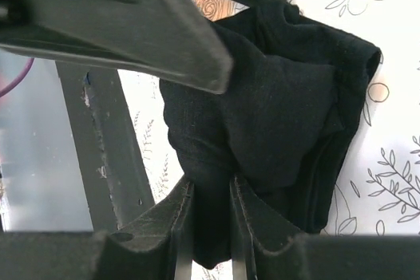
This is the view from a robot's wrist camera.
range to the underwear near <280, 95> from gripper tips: 5.4 centimetres
